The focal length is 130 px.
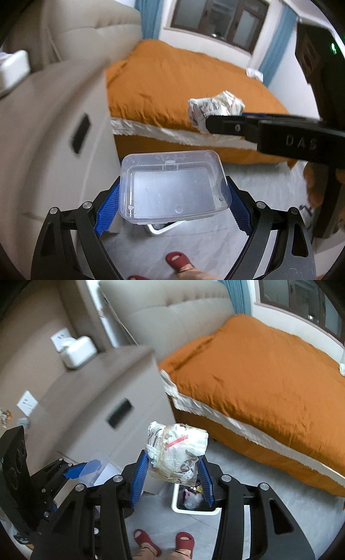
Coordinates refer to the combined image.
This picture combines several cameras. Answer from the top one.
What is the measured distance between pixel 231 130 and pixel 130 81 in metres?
0.72

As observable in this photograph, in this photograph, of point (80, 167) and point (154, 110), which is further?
point (154, 110)

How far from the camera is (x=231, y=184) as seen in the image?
0.10 metres

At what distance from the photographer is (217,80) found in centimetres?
97.2

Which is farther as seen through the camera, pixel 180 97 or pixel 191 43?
pixel 191 43

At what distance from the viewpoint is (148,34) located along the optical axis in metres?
1.48

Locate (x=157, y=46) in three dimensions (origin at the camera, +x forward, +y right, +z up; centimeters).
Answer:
(118.5, -16.8, 108.7)

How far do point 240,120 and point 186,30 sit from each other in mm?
2372

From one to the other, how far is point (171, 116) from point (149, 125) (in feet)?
0.36

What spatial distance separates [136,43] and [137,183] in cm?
161.3

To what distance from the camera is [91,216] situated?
62 mm

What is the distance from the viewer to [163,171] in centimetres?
11.4

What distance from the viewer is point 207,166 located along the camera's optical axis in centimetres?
11.5

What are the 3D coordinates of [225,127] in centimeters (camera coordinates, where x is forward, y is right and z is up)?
(11.2, 4.7, 1.5)

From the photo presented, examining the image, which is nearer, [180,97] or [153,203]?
[153,203]

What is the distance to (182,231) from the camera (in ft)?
2.30

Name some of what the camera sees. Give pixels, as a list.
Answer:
- clear plastic container (172, 187)

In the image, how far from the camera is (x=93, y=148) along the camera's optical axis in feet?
0.89
